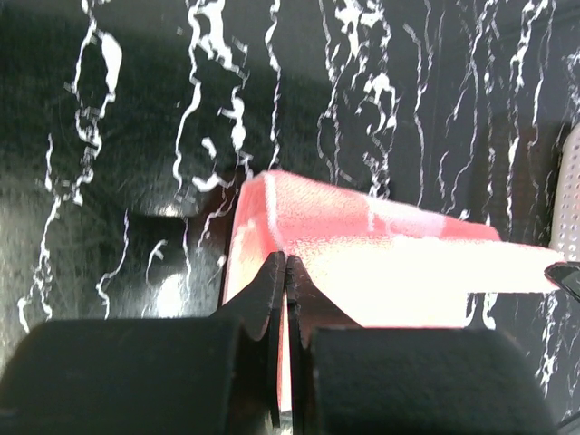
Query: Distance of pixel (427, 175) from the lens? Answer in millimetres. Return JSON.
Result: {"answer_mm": 300}
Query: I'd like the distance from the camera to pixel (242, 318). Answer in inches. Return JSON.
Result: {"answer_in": 3.2}
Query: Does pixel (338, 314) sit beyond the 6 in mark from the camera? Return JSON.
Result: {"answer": false}
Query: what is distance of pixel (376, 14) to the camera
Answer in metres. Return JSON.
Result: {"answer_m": 0.255}
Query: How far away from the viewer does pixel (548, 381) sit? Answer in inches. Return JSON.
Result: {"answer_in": 18.1}
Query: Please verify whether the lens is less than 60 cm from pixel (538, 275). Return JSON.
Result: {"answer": true}
